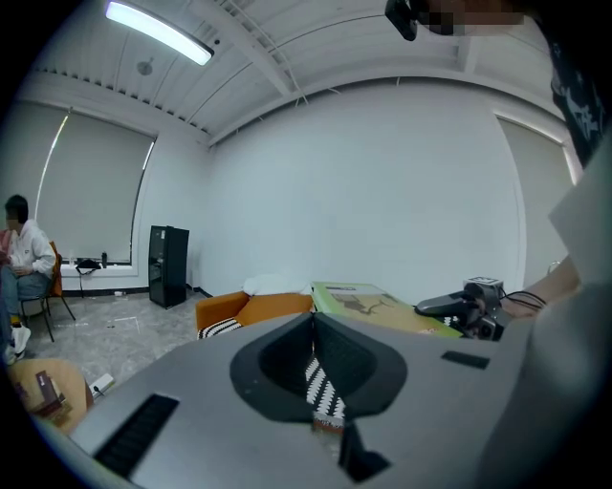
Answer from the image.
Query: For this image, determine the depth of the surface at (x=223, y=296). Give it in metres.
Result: 0.986 metres
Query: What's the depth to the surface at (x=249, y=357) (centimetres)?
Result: 5.5 centimetres
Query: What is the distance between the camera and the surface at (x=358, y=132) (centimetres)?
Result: 103.4 centimetres
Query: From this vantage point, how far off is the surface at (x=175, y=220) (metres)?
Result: 1.858 metres
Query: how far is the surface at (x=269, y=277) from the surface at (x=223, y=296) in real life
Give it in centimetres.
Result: 40.4 centimetres
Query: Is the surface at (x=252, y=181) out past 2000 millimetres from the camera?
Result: nope
